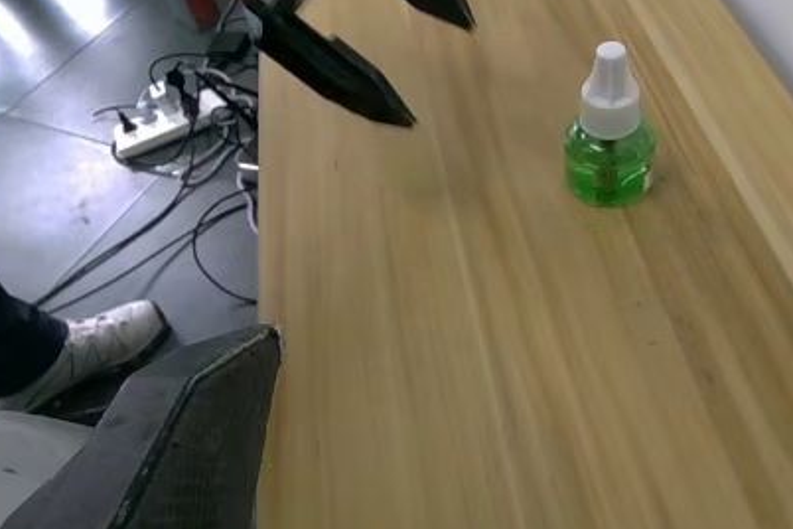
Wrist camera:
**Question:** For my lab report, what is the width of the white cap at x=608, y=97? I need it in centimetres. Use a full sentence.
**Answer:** The real width of the white cap at x=608, y=97 is roughly 2.5 centimetres.

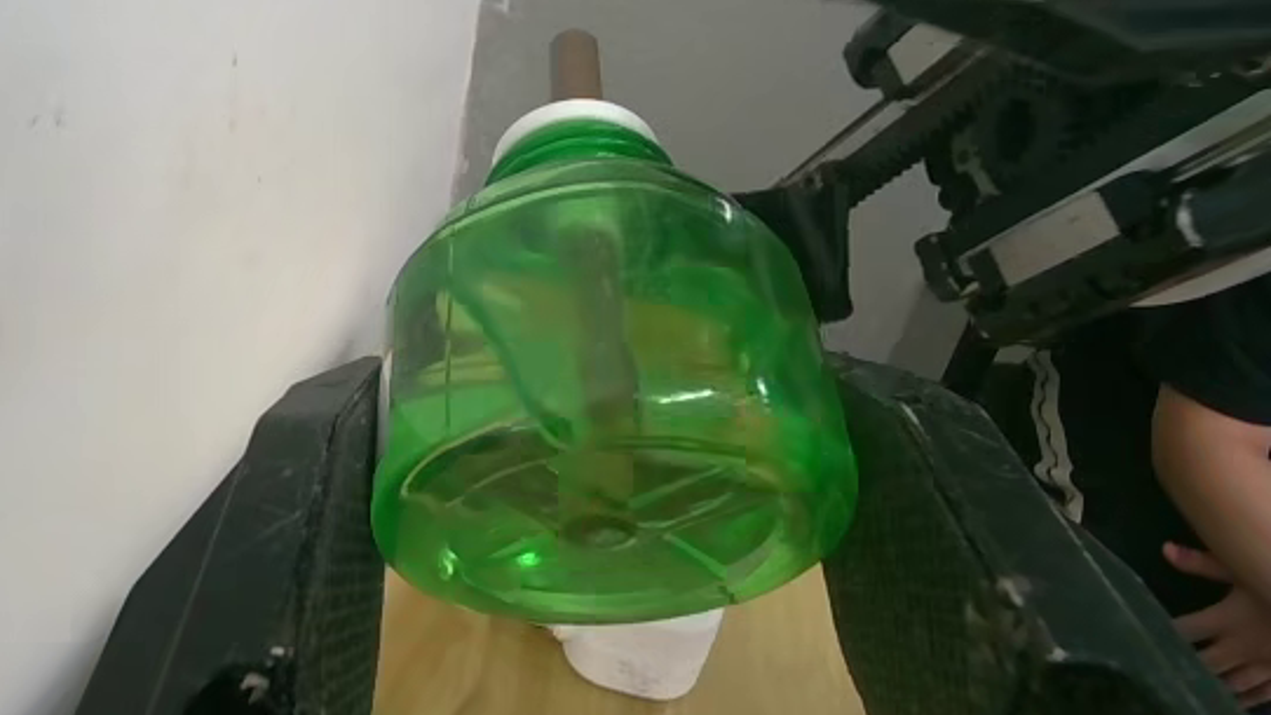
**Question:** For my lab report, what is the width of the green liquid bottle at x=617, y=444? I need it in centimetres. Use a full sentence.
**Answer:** The real width of the green liquid bottle at x=617, y=444 is roughly 3.8 centimetres.

